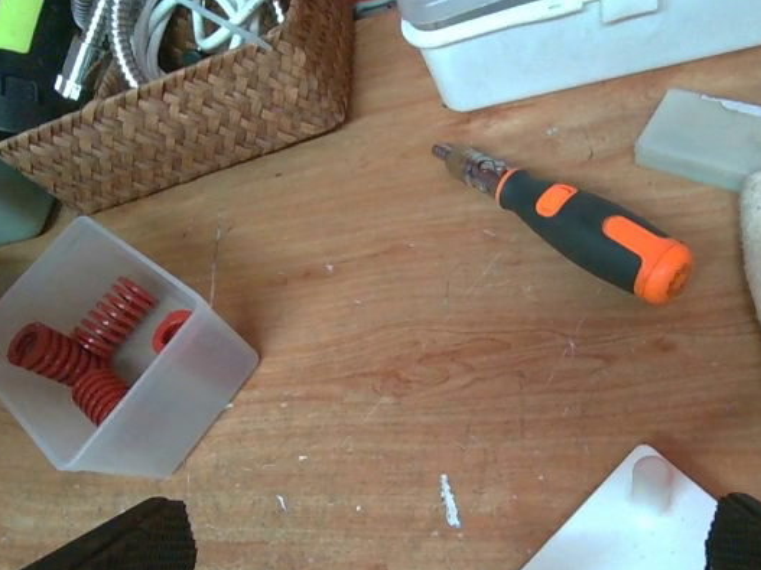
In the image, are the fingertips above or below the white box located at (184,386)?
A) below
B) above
A
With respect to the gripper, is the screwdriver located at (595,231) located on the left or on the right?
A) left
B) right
B
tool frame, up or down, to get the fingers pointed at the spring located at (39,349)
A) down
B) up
A
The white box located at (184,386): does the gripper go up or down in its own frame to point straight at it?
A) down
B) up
A
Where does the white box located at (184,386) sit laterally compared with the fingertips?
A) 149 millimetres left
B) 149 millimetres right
A
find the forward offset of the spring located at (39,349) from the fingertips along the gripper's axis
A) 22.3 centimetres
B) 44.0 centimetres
A
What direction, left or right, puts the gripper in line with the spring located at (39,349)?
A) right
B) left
B
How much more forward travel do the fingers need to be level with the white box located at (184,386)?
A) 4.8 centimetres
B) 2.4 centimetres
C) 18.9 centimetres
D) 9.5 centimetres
C
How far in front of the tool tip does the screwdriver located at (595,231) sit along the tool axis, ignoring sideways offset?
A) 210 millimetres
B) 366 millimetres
A
